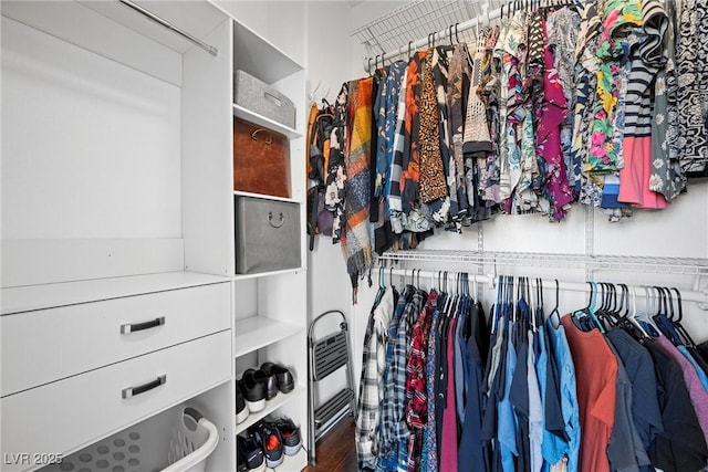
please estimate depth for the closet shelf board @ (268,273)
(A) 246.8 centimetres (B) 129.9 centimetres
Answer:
B
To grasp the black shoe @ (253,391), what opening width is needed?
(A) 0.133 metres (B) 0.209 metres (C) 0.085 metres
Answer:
C
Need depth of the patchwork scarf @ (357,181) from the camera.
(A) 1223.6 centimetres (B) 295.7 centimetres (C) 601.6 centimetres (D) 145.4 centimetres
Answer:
D
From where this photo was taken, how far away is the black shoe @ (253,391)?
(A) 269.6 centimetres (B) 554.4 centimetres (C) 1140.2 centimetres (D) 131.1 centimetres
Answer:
D
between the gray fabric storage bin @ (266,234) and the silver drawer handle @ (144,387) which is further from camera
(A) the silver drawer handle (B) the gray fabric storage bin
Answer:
B
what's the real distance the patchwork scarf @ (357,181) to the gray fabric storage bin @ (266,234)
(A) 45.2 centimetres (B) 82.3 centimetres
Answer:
A
